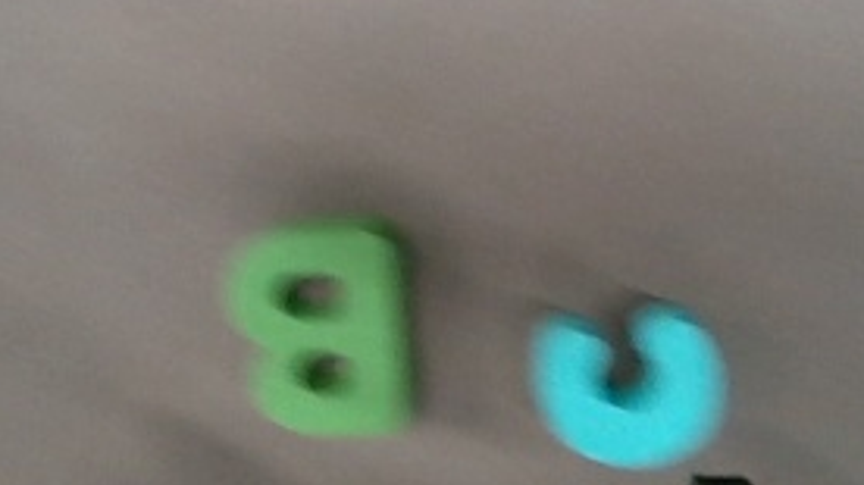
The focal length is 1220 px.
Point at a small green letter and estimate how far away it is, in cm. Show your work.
Location: (317, 286)
Edge pixels: (311, 225), (325, 437)
Apparent span = sqrt((325 - 311)**2 + (437 - 225)**2) = 212 px
Physical span ~ 3.2 cm
Distance from the camera = focal length * physical span / apparent span = 1220 * 3.2 / 212 = 18.4 cm
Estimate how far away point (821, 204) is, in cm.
17.5
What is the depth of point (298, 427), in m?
0.178
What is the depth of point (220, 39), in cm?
18.1
